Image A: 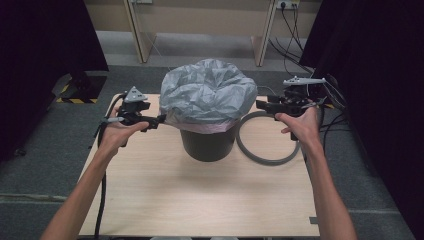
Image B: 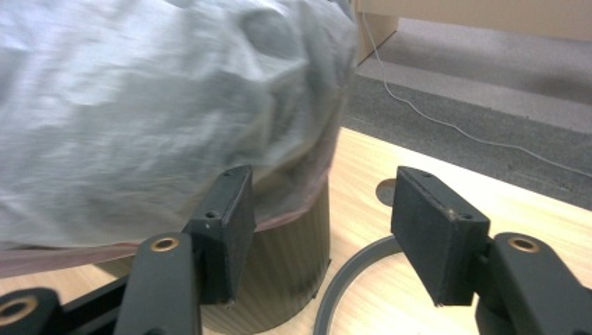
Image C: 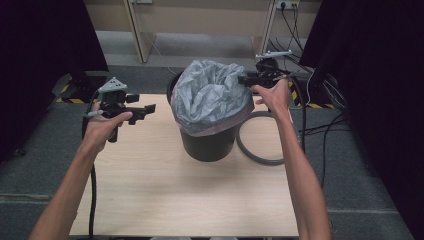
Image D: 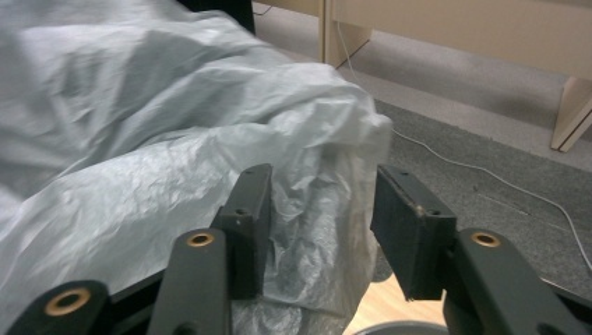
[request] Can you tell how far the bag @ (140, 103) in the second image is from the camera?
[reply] 11.3 centimetres
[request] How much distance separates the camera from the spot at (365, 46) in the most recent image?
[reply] 199.7 centimetres
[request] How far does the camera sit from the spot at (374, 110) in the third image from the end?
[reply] 151.6 centimetres
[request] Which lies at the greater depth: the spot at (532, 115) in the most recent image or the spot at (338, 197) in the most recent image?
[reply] The spot at (532, 115) in the most recent image
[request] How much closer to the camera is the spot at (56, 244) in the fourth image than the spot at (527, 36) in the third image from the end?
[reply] 170.0 centimetres
